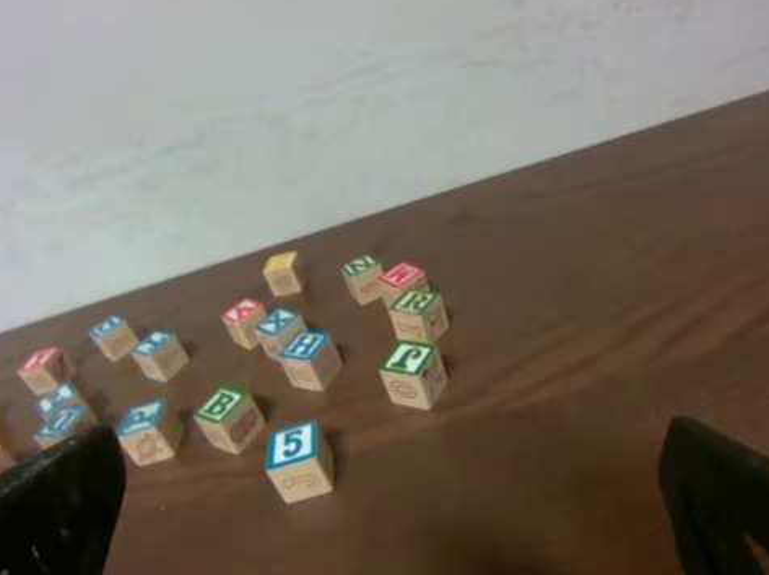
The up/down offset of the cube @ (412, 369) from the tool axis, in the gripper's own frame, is 11.3 centimetres down.
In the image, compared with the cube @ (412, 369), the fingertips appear lower.
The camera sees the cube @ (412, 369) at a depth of 32.5 centimetres.
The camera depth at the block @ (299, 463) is 28.9 centimetres.
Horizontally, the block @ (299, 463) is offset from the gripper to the left.
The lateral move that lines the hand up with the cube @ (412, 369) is 1.6 centimetres right.
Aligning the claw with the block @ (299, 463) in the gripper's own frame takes 4.7 centimetres left and 14.0 centimetres down.
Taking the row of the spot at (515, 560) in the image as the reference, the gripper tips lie above it.
